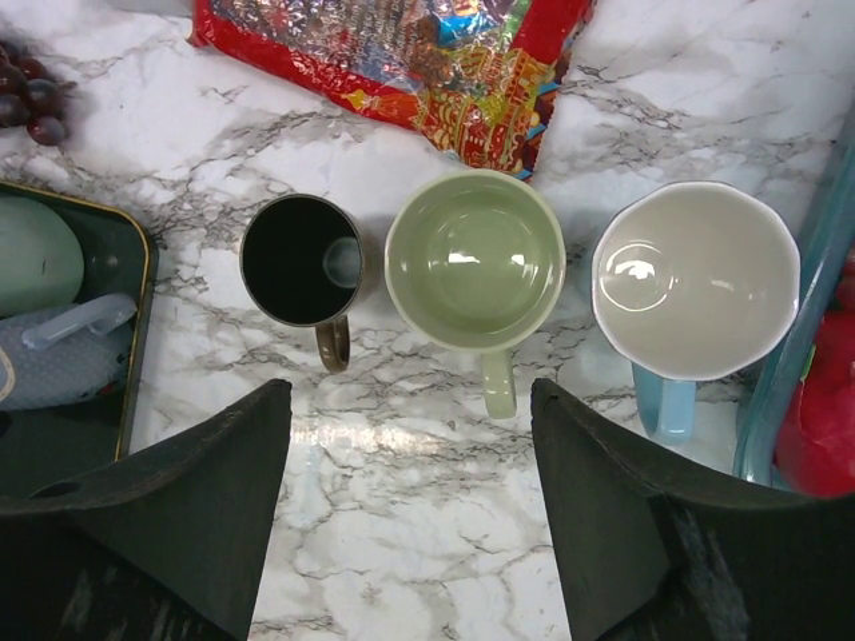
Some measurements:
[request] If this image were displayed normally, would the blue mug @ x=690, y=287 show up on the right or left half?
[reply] right
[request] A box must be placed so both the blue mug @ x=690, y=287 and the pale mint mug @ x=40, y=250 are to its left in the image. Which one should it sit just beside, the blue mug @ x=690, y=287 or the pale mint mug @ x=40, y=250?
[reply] the blue mug
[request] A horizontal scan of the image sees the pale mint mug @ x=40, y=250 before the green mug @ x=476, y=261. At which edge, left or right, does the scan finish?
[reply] right
